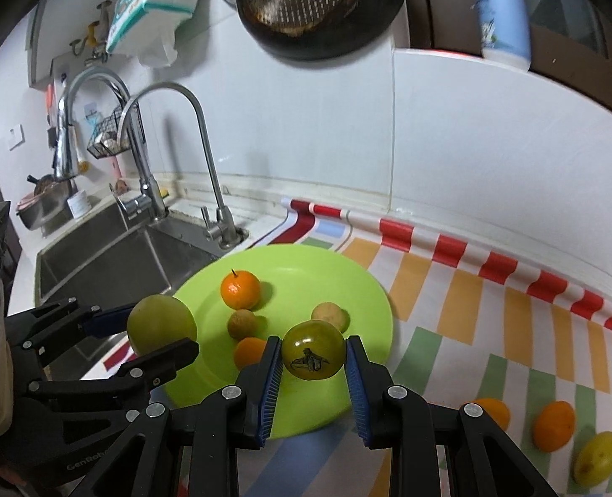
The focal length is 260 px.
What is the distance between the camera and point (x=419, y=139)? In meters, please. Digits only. 0.253
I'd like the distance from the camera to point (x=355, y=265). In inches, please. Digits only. 10.5
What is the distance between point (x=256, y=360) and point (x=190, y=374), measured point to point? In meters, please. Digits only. 0.065
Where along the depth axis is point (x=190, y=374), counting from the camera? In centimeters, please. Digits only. 18.1
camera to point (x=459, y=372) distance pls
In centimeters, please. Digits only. 16.9
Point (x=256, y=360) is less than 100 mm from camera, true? no
